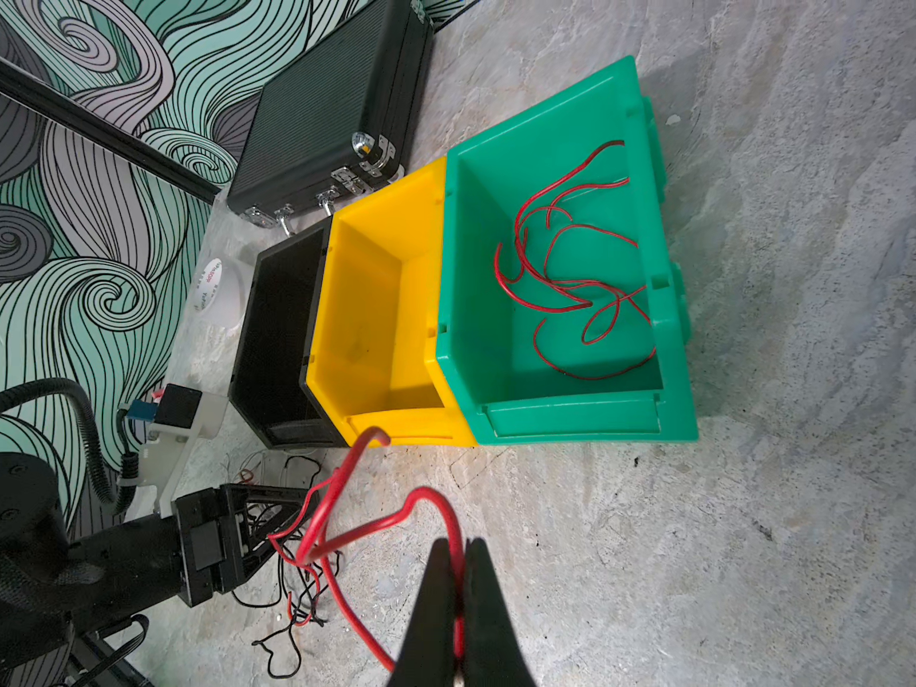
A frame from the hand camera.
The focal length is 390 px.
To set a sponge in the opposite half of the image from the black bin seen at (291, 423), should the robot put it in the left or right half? right
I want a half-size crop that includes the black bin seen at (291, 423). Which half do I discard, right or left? right
